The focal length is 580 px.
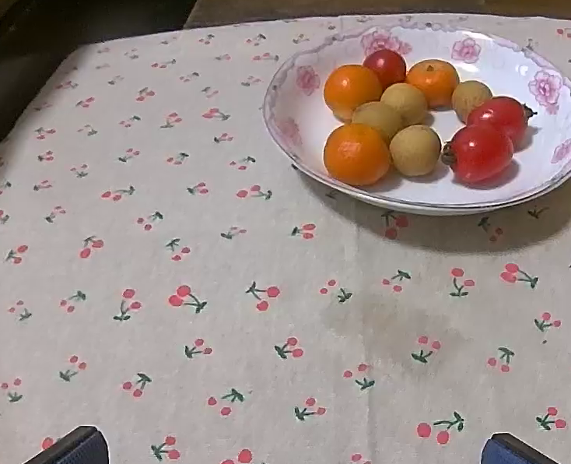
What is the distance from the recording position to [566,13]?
1005 mm

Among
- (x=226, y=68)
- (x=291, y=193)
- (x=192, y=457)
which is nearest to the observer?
(x=192, y=457)

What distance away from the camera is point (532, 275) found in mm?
267

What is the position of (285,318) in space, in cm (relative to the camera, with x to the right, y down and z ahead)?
(0.0, 4.0, 26.5)

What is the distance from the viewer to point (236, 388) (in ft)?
0.80

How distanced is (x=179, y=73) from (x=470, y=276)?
276 mm

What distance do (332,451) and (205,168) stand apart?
0.19 meters

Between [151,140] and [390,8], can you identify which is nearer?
[151,140]

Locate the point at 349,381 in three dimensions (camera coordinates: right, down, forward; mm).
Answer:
(27, 63, 240)

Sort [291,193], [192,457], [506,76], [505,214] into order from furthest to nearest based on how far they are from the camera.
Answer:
[506,76]
[291,193]
[505,214]
[192,457]

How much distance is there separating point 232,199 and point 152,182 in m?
0.06

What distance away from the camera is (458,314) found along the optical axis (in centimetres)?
25.6

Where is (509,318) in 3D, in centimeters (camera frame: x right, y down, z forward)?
(10.3, 3.8, 25.2)

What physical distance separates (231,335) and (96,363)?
66mm

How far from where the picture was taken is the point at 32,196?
0.34m

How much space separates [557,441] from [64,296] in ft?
0.80

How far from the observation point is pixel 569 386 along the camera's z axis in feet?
0.74

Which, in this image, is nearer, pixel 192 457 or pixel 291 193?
pixel 192 457

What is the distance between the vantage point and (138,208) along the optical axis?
0.33 meters

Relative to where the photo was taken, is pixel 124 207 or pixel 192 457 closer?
pixel 192 457

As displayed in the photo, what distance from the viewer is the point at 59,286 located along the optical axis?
29.1cm

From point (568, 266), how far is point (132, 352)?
0.711ft

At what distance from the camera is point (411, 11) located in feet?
1.60
